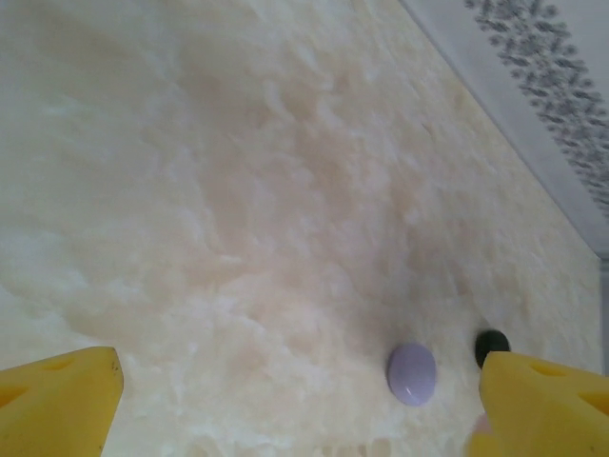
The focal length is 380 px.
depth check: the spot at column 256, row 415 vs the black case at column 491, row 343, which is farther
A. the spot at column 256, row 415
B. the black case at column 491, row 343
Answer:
B
